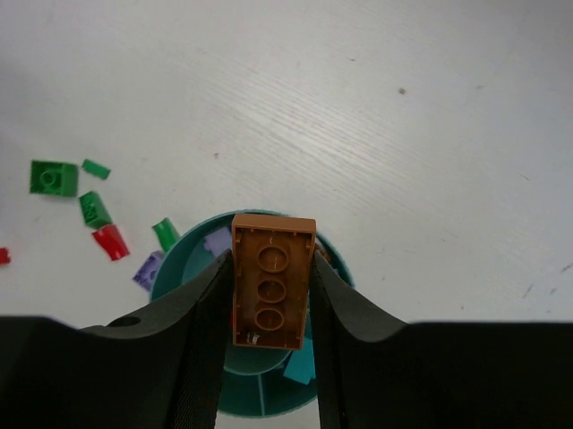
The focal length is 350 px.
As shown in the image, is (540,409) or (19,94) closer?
(540,409)

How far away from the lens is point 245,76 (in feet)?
1.10

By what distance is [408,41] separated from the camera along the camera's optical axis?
333 millimetres

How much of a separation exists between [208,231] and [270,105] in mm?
142

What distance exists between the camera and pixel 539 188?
33.5cm

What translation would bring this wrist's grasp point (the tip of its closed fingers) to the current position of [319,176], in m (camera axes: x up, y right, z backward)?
(0.058, 0.037, -0.188)

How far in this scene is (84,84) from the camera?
33.7 cm

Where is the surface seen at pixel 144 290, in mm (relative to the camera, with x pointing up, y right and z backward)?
(-70, -139, -341)

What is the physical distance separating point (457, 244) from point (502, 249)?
44 mm

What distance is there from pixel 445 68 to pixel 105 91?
32.9 centimetres

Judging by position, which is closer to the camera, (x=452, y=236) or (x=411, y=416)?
(x=411, y=416)

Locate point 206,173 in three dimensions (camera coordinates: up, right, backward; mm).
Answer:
(44, -77, -338)

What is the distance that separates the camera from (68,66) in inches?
13.25

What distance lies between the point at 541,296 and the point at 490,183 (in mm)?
121

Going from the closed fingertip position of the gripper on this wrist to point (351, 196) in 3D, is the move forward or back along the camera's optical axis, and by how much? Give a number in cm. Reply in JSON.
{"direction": "forward", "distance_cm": 18.8}

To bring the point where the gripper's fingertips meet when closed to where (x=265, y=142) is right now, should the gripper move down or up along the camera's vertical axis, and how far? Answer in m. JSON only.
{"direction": "up", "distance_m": 0.091}

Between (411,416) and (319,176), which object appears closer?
(411,416)

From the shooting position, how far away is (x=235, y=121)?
1.104 ft

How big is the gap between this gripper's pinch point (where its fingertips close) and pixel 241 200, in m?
0.20

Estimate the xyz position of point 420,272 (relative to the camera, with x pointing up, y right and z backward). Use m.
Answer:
(-0.051, 0.129, -0.339)

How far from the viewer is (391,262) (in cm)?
33.9

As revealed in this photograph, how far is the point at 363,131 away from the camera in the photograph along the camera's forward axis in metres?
0.34

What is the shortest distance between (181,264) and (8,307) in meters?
0.20

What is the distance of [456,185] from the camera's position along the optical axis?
1.102 feet

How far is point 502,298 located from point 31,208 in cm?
46.9
